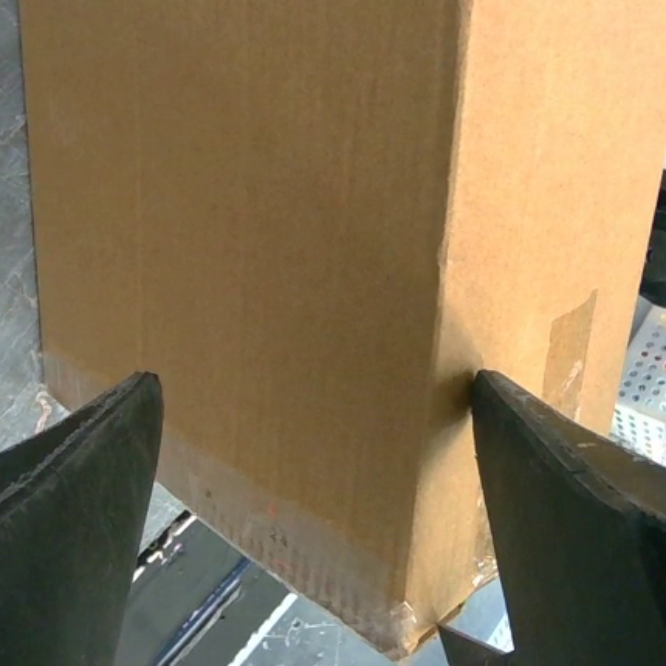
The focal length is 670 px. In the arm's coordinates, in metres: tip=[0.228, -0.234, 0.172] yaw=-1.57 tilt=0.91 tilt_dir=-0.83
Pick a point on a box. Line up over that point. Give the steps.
Box: at (350, 115)
Where the gripper would land: (280, 364)
Offset right in the picture ≈ 0.007 m
Offset up in the picture ≈ 0.056 m
Picture right, in the arm's axes = (cos(yaw), sin(yaw)) = (cos(-1.57), sin(-1.57)) = (0.001, -1.000)
Picture up, in the arm's axes = (-sin(yaw), cos(yaw)) = (1.000, 0.001)
Move = offset right * picture right + offset up * picture up = 0.007 * (0.001, -1.000) + 0.056 * (1.000, 0.001) = (0.056, -0.007) m
Target = tip + move = (0.228, -0.234) + (0.056, -0.007) = (0.284, -0.241) m
Distance to move = sqrt(0.056^2 + (-0.007)^2) = 0.056 m
Lined up to begin with (within 0.02 m)? 0.056 >= 0.02, so no
